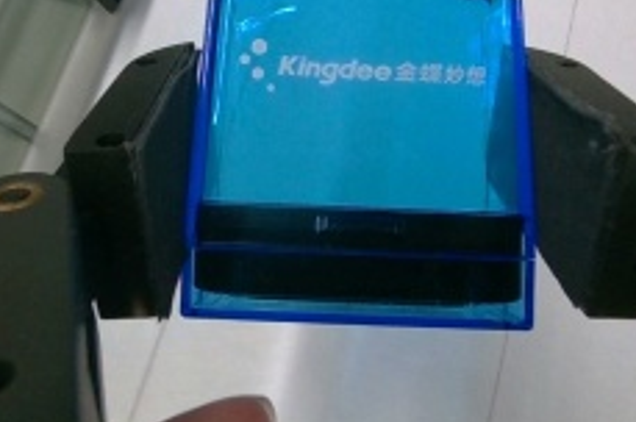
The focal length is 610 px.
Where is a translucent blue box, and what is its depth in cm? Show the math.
Location: (362, 195)
Edges: (199, 120), (529, 133)
Span in the image = √((529 − 199)² + (133 − 120)²) = 330 px
True span ≈ 5.0 cm
Distance = focal length × true span ÷ span in the image = 610 × 5.0 ÷ 330 = 9.2 cm
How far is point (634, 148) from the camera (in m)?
0.073
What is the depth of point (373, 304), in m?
0.088
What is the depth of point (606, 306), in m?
0.083
